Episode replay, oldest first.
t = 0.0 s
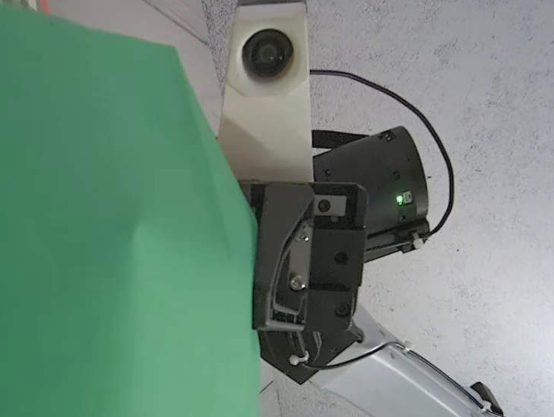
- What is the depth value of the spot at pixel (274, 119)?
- 0.227 meters
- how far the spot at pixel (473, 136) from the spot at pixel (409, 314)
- 0.242 meters
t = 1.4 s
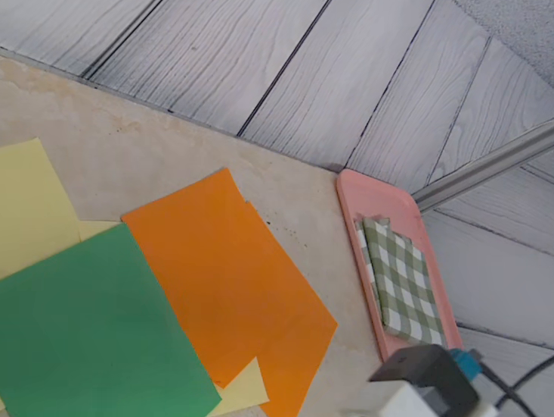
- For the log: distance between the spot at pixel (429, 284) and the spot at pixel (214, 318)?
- 0.454 meters
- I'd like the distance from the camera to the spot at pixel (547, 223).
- 0.909 meters
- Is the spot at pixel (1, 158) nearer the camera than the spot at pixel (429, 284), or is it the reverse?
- the spot at pixel (1, 158)
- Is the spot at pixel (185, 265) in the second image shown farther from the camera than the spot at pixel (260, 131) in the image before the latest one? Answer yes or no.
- yes
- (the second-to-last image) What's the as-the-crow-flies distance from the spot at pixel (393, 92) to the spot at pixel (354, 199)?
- 0.494 meters
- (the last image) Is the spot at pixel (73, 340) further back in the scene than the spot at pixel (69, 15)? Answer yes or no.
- no
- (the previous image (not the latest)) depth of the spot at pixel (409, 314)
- 0.817 meters
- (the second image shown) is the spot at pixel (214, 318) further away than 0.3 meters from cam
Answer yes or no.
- yes
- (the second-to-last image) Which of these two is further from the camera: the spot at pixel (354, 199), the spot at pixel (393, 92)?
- the spot at pixel (393, 92)
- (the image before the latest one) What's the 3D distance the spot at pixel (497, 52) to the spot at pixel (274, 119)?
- 0.610 meters
